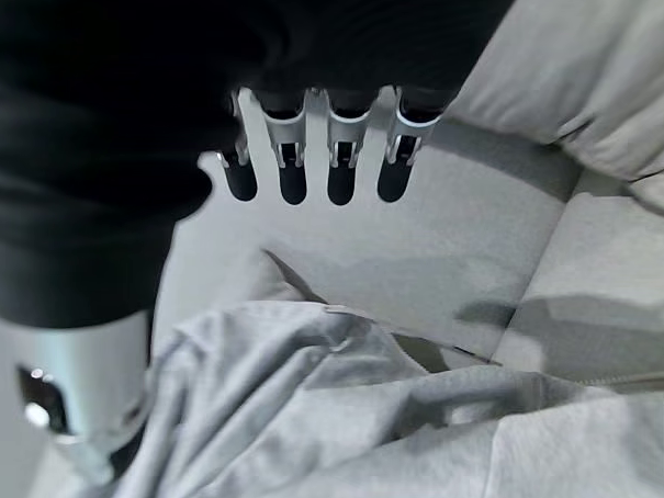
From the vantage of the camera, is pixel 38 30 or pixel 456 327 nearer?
pixel 38 30

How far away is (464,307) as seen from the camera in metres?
0.321

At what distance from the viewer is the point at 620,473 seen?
9.7 cm

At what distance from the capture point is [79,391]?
0.188ft

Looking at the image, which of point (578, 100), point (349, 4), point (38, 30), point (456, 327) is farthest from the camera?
point (456, 327)

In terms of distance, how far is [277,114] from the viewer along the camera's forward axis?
0.445 ft

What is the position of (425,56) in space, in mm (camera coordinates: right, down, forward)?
(19, -39, 74)

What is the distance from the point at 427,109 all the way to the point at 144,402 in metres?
0.116

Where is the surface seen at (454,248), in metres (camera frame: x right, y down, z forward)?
(0.111, 0.000, 0.321)

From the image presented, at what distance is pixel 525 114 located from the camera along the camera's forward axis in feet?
0.846

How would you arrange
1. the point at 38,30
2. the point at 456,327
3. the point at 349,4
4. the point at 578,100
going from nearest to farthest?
the point at 38,30
the point at 349,4
the point at 578,100
the point at 456,327

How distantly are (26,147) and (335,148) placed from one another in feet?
0.447

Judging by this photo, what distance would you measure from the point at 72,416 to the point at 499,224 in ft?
1.085

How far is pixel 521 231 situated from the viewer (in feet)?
1.052

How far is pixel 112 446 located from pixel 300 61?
0.279ft

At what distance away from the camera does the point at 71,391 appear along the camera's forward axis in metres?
0.057

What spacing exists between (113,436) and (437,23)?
9.9cm

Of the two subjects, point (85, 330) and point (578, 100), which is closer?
point (85, 330)

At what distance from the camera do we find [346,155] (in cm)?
16.9

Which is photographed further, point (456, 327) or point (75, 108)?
point (456, 327)

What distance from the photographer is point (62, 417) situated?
0.190ft

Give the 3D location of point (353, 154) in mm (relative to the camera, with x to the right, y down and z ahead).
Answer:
(10, -45, 170)

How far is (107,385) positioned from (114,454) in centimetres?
1.9
